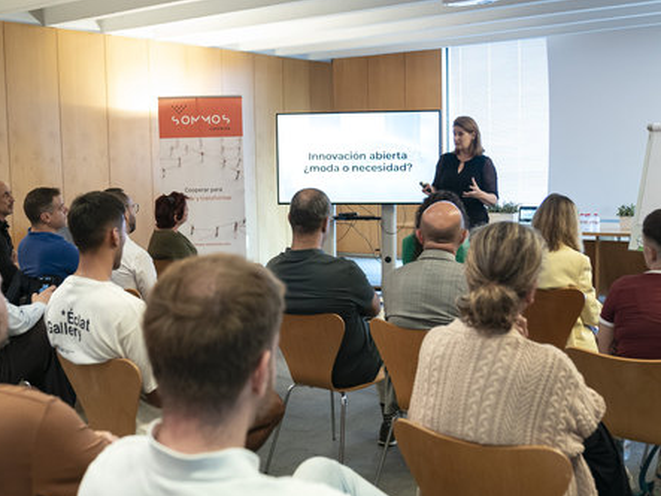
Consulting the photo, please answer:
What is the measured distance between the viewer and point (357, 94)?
11.0m

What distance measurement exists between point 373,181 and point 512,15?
7.22 ft

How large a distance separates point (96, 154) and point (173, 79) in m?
1.45

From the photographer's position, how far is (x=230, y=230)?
7.59 meters

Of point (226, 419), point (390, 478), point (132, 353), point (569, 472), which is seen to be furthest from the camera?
point (390, 478)

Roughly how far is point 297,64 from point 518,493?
9.60 meters

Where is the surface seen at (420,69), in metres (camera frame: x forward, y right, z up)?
(10.47, 1.31, 2.61)

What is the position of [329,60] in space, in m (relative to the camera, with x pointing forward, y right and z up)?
(11.16, -0.02, 2.92)

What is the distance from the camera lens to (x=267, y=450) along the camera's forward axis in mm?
3719

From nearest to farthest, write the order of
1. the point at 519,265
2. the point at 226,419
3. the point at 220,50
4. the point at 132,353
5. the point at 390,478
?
the point at 226,419 → the point at 519,265 → the point at 132,353 → the point at 390,478 → the point at 220,50

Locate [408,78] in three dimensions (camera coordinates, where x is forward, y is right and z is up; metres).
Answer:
(10.58, 1.14, 2.50)

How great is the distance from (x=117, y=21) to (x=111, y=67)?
586 mm

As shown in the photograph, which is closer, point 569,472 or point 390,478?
point 569,472

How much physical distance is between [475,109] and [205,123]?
4.28 meters

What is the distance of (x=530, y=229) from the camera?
2128mm

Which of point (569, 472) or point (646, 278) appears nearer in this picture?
point (569, 472)

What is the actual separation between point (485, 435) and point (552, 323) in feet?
5.41

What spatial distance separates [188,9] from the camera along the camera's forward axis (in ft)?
23.0

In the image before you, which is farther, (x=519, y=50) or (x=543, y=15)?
(x=519, y=50)

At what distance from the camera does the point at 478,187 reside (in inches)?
223

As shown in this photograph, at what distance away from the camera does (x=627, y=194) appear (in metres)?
8.78

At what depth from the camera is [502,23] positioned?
8.02 m

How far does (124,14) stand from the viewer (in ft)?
24.9
